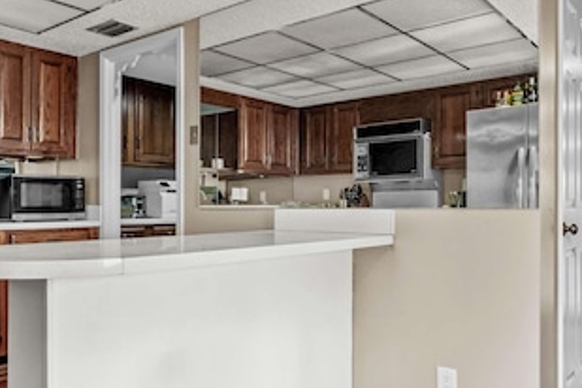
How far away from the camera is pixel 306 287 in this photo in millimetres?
2463

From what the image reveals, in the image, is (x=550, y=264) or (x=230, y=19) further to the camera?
(x=230, y=19)

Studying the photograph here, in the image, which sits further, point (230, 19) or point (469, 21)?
point (230, 19)

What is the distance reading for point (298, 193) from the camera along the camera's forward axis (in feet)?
10.4

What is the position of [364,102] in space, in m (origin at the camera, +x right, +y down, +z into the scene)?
(0.39, -0.49, 3.12)

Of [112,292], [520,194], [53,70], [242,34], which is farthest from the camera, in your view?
[53,70]

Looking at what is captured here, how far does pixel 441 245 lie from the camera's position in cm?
247

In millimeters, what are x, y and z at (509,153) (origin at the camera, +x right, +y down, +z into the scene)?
(902, -165, 2398)

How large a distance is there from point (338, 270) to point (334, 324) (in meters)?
0.25

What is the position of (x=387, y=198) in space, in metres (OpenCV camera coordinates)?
(0.46, 0.03, 2.78)

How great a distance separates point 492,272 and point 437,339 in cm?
39

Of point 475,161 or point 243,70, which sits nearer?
point 475,161

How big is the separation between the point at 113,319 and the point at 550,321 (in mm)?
1753

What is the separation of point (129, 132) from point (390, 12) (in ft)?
8.22

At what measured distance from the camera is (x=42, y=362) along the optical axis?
1509 millimetres

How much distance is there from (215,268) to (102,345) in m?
0.50

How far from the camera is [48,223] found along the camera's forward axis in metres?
3.83

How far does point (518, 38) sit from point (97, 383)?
205 cm

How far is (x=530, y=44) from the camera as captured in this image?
7.65 feet

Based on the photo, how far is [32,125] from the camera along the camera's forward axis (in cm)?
404

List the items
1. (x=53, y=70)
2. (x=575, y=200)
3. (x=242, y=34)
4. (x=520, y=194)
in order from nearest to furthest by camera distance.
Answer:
(x=520, y=194) < (x=575, y=200) < (x=242, y=34) < (x=53, y=70)

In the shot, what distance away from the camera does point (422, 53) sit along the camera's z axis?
9.54 ft

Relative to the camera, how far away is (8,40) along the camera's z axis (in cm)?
389
